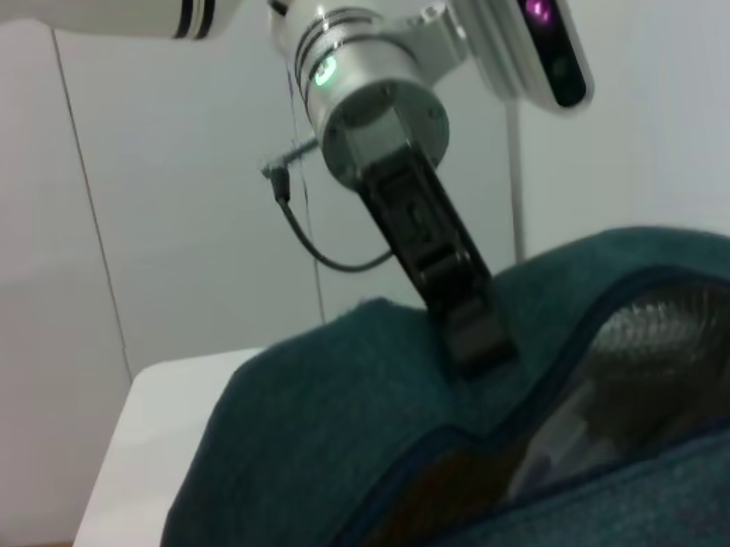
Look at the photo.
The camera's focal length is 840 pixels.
Pixel [164, 472] appears at a camera distance of 0.6 metres.
Measured from the camera, the farther of pixel [88, 263] and pixel [122, 480] is pixel [88, 263].
distance from pixel [162, 66] to pixel [122, 480] is roughly 1.0 metres
In camera coordinates, pixel [162, 66] has a depth of 1.5 metres.
The real-world distance between pixel [88, 263] and pixel [164, 472] is approximately 1.1 metres.
Pixel [218, 235] sits 1.6 metres from the camera.
The camera sees pixel [305, 305] at a depth of 1.6 metres.
